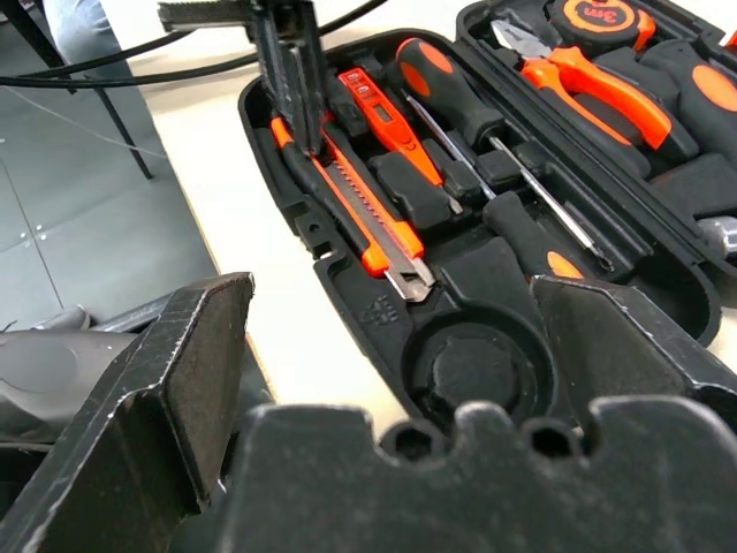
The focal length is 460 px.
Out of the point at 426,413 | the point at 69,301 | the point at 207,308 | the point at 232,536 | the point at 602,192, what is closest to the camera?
the point at 232,536

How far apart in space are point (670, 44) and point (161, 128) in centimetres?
31.5

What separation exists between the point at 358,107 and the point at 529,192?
0.107 meters

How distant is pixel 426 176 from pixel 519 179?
4.8 cm

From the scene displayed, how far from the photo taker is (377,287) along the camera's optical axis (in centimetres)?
19.7

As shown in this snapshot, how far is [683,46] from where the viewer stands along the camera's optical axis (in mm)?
272

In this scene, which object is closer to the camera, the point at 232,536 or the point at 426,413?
the point at 232,536

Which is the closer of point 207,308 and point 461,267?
point 207,308

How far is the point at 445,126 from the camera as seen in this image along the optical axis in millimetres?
261

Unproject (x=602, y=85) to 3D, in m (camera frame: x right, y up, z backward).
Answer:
(0.136, 0.108, -0.259)

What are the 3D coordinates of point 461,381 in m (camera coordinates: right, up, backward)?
(0.038, -0.042, -0.178)

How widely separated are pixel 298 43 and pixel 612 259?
0.179m

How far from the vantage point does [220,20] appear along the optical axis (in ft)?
0.720

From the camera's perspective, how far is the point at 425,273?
204 mm

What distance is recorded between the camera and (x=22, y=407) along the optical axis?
319mm

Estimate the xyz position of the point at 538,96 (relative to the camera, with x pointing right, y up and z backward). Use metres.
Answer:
(0.096, 0.099, -0.252)

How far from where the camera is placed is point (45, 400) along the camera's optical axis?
32.4cm

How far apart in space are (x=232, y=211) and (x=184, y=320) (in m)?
0.183

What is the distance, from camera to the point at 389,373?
17.0 centimetres

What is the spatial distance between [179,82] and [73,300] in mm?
1096

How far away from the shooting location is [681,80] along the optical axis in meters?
0.257

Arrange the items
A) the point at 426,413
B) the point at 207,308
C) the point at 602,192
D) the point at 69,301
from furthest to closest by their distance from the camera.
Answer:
the point at 69,301
the point at 602,192
the point at 426,413
the point at 207,308

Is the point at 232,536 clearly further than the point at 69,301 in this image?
No
